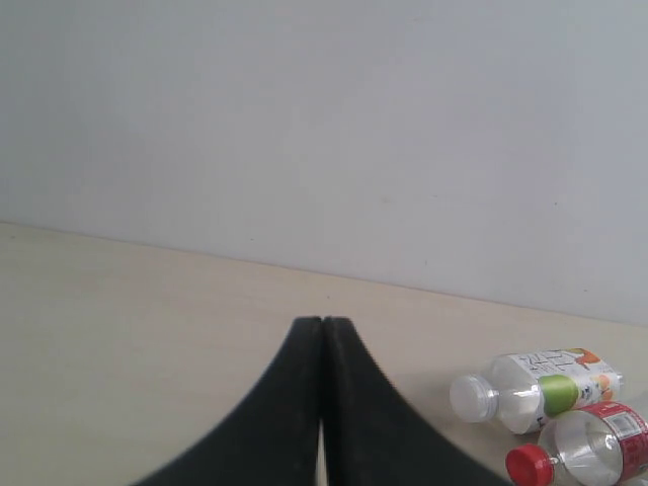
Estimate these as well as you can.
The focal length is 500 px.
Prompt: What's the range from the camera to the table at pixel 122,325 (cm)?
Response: 51.4 centimetres

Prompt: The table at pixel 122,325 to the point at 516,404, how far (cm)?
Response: 38.8 centimetres

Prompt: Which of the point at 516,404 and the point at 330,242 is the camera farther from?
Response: The point at 330,242

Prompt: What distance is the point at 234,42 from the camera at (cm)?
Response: 60.3 centimetres

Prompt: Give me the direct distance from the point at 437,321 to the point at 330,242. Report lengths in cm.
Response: 18.1 centimetres

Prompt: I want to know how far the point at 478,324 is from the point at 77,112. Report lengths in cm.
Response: 58.4 centimetres

